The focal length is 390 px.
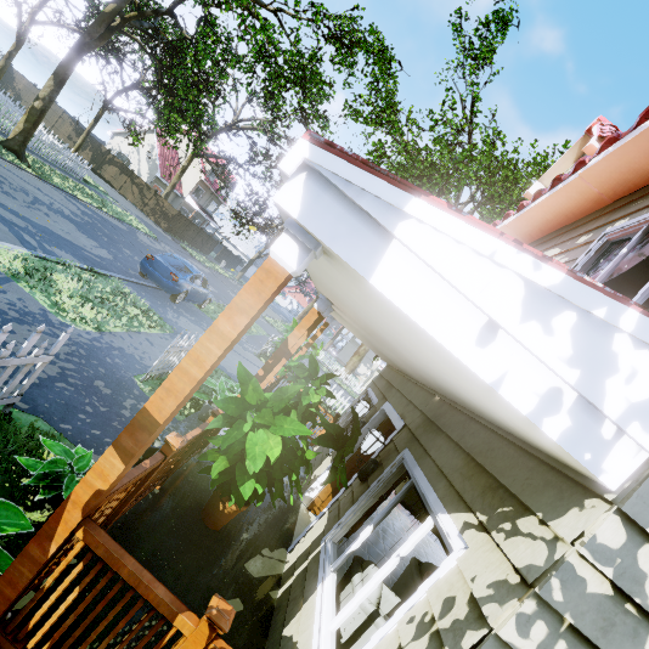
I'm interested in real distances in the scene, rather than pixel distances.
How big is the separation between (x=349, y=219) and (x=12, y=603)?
103 inches

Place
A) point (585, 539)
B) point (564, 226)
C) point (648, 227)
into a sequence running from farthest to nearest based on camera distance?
point (564, 226) > point (648, 227) > point (585, 539)

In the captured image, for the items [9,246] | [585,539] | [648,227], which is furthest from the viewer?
[9,246]

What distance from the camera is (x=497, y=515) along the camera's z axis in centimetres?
216

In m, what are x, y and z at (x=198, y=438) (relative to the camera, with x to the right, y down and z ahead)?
(-1.35, 1.22, 4.02)

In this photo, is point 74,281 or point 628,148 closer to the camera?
point 628,148

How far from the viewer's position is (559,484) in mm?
1983

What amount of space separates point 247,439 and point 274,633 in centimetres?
180

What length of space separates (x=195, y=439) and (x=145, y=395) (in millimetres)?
3252

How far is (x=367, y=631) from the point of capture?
3.64m

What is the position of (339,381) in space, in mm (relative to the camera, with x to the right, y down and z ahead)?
(1311, 5208, 35128)

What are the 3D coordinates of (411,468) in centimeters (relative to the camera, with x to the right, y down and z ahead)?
(82, 138, 365)

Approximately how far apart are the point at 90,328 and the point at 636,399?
805 cm

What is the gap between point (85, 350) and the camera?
255 inches

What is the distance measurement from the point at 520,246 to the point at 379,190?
25.0 inches

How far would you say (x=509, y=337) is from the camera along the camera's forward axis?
1709 mm

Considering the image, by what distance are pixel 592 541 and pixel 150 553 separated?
10.8 ft

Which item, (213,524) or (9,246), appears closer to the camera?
(213,524)

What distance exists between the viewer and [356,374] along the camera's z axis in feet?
195

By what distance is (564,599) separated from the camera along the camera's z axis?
63.9 inches

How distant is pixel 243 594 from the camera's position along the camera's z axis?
3623 millimetres

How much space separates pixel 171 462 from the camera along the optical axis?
3.63m

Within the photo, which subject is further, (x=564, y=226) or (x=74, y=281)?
(x=74, y=281)
